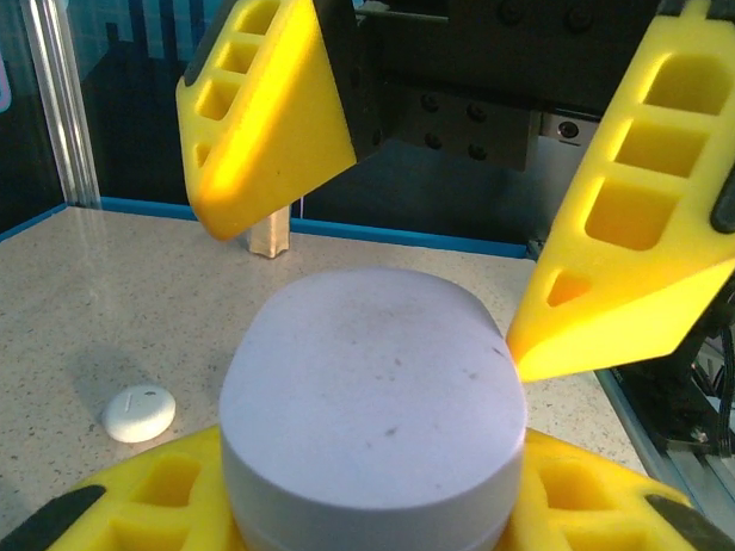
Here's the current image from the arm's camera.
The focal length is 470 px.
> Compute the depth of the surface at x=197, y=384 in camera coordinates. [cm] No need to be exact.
39 centimeters
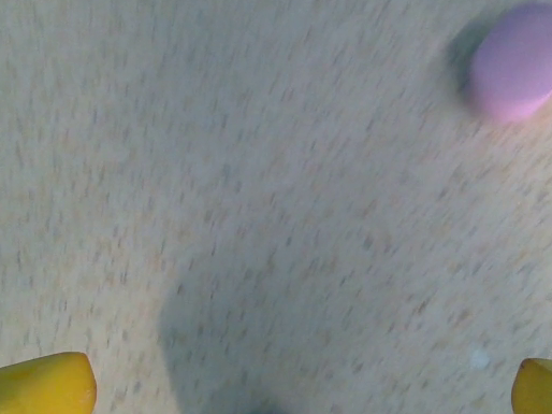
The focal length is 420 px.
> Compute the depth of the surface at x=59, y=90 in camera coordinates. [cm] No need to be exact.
26 centimeters
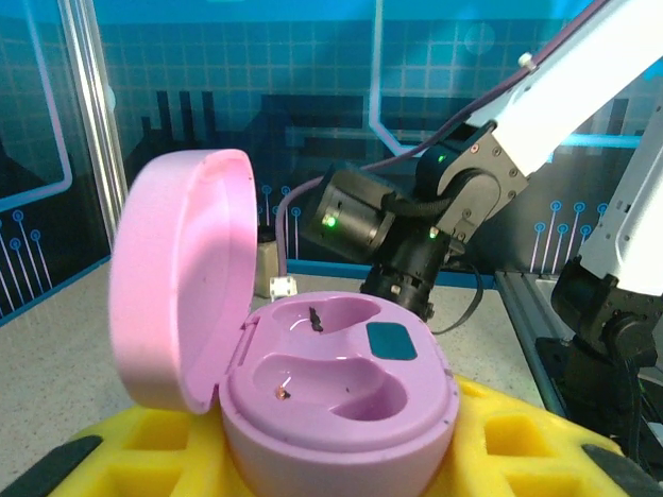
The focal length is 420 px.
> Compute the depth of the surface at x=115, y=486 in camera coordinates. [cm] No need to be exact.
6 centimeters
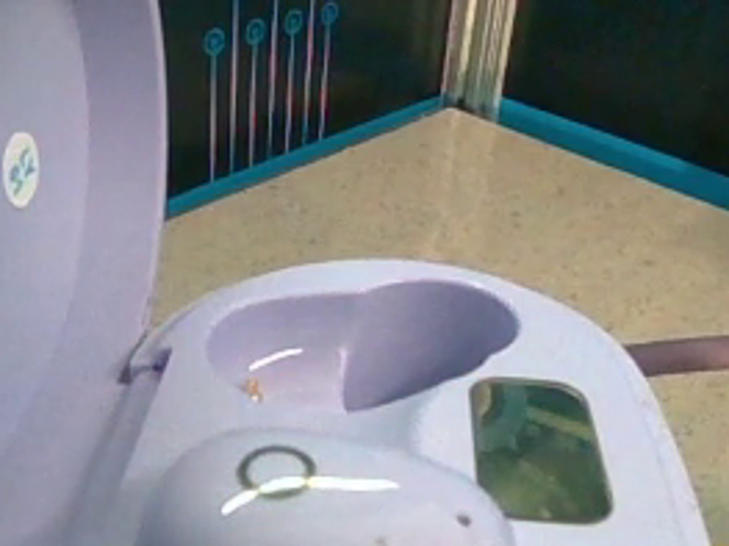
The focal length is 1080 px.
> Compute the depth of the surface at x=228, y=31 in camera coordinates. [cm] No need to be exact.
68 centimeters
